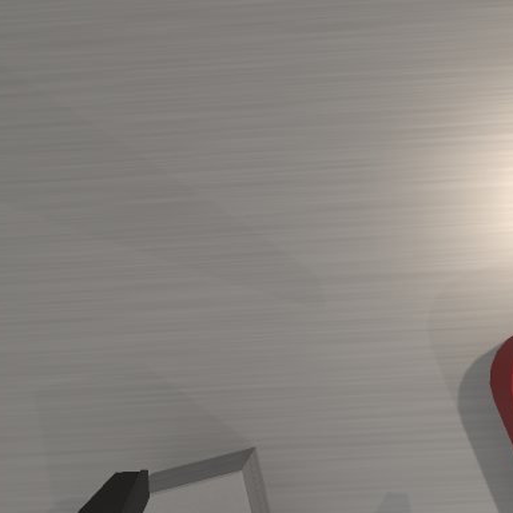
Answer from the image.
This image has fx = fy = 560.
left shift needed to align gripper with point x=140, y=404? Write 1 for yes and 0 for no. 1
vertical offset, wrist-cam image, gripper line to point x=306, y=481 Down by 29 mm
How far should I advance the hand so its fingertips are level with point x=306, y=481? 44 mm
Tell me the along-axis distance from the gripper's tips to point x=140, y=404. 53 mm
